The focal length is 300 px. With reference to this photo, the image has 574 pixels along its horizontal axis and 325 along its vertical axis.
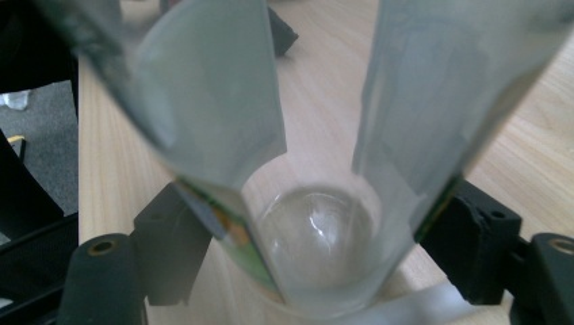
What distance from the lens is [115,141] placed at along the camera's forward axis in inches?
7.21

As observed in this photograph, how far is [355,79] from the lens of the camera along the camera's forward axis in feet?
0.640

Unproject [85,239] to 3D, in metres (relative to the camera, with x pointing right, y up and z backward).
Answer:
(-0.098, -0.038, -0.143)

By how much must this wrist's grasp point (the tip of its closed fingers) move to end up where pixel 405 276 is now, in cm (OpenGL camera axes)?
(3.1, -3.2, 1.3)

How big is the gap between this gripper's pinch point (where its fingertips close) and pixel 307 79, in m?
0.109

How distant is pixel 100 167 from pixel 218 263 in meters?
0.108

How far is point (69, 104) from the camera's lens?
1.373 metres

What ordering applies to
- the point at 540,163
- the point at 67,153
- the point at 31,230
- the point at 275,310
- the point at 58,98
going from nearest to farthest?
the point at 275,310 → the point at 540,163 → the point at 31,230 → the point at 67,153 → the point at 58,98

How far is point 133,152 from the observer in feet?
0.577

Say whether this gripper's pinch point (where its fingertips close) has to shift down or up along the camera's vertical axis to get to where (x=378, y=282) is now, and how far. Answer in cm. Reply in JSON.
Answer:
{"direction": "down", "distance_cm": 3.2}

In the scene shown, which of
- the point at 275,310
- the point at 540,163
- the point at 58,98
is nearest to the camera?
the point at 275,310

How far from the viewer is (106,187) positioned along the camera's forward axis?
16.2cm

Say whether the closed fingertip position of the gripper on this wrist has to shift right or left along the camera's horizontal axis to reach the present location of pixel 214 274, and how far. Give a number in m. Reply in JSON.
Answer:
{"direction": "left", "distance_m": 0.039}

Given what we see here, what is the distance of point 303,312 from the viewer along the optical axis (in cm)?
9.2

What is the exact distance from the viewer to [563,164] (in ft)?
0.468

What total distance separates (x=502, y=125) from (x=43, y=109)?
1.756 m

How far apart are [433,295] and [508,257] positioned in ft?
0.131

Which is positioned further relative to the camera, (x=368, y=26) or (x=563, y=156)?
(x=368, y=26)

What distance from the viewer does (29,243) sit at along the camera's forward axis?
31.3 cm

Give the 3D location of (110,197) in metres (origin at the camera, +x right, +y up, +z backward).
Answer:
(-0.095, -0.019, -0.158)

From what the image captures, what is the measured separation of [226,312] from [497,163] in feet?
0.480

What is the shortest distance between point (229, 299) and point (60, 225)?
0.306 metres

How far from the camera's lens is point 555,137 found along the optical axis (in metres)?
0.153

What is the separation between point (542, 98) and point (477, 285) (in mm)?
160

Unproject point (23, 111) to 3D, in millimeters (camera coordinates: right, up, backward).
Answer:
(-1226, 236, -1364)

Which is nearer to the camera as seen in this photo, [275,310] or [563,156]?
[275,310]

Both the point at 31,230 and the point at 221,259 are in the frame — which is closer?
the point at 221,259
